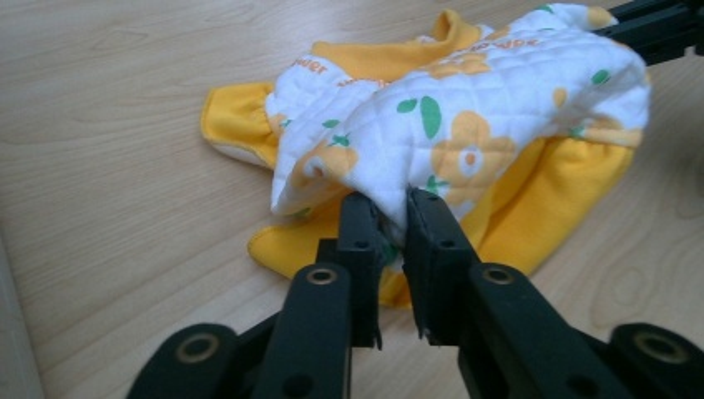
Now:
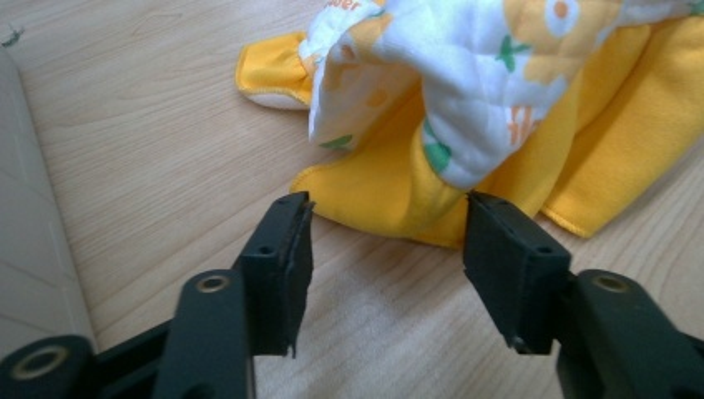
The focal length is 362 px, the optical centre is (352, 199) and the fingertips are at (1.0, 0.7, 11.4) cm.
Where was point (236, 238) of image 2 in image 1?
[192, 281]
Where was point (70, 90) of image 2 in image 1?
[19, 102]
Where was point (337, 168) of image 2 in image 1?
[293, 230]
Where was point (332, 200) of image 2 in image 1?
[285, 258]
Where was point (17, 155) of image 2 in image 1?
out of view
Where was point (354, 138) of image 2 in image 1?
[310, 210]
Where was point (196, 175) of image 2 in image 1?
[155, 213]
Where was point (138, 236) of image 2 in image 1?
[90, 273]
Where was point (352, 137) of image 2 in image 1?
[309, 209]
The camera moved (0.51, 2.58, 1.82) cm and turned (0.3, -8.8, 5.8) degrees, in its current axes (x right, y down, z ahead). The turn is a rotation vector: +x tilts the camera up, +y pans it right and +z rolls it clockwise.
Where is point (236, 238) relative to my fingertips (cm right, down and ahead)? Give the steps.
Same point in image 1: (192, 281)
Lens distortion: small
Corrected for the turn = (192, 281) rotated by (-0.3, 8.8, -5.8) degrees = (263, 291)
Shift in y = 291 - 238 = 53 px
Pixels from centre = 291 - 199 = 92 px
Depth = (focal length * move down - pixels from centre * move ahead) / shift = (362 * 2.58 - 92 * 1.82) / 53 = (933.96 - 167.44) / 53 = 766.52 / 53 = 14.5 cm
Right of the camera = (x - centre x) * depth / focal length = (236 - 352) * 14.5 / 362 = -4.6 cm
Down from the camera = (y - centre y) * depth / focal length = (238 - 199) * 14.5 / 362 = 1.6 cm
Offset = (right, down, depth) - fingertips = (-4.6, 1.6, 14.5) - (1.0, 0.7, 11.4) = (-5.6, 0.9, 3.1) cm
Between the fingers? no
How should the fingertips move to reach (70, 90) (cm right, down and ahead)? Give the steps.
Same point in image 1: (19, 102)
Lens distortion: small
Corrected for the turn = (19, 102) rotated by (-0.3, 8.8, -5.8) degrees = (103, 143)
Shift in y = 143 - 90 = 53 px
Pixels from centre = 143 - 199 = -56 px
Depth = (focal length * move down - pixels from centre * move ahead) / shift = (362 * 2.58 - (-56) * 1.82) / 53 = (933.96 - (-101.92)) / 53 = 1035.88 / 53 = 19.5 cm
Right of the camera: about -15.4 cm
Down from the camera: about -6.0 cm
Offset = (right, down, depth) - fingertips = (-15.4, -6.0, 19.5) - (1.0, 0.7, 11.4) = (-16.4, -6.7, 8.1) cm
Between the fingers? no
